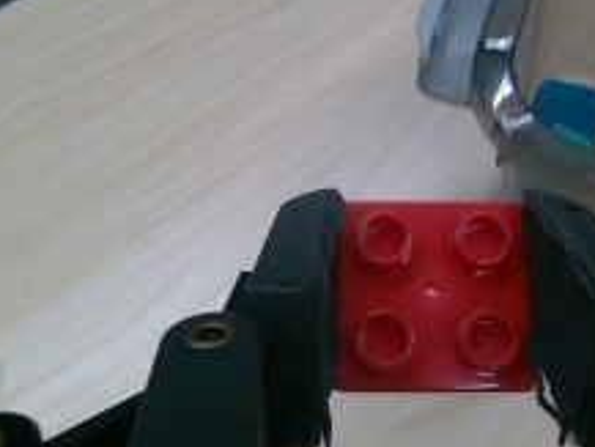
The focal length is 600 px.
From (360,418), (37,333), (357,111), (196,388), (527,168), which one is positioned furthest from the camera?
(357,111)

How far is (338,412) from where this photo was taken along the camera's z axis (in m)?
0.24

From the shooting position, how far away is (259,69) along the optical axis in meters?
0.34

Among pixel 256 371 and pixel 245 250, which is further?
pixel 245 250

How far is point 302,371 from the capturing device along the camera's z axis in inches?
3.14

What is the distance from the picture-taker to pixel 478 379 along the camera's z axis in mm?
94

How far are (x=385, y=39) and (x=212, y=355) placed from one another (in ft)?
0.96

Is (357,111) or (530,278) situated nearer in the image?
(530,278)

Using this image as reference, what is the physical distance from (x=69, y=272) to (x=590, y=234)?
25.9 cm

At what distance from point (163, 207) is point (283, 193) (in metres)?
0.06

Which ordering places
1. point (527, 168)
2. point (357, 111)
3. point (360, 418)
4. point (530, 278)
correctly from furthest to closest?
point (357, 111)
point (360, 418)
point (527, 168)
point (530, 278)

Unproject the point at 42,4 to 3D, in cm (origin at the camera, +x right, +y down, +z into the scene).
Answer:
(-15.6, -13.6, 38.8)

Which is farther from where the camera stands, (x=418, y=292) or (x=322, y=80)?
(x=322, y=80)

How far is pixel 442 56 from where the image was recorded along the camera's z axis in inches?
6.97

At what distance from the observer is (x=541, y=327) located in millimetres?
89

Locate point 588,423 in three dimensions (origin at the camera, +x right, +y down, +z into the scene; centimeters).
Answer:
(3.8, 2.7, 7.5)

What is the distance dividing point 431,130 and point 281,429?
24.1cm

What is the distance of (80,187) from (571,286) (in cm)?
28.1

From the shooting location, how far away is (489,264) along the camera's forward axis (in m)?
0.10

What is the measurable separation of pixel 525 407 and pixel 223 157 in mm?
186

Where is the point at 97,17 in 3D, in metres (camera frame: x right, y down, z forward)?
(-0.119, -0.124, 0.375)

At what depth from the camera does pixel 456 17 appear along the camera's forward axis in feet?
0.59

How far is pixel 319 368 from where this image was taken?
0.08 meters
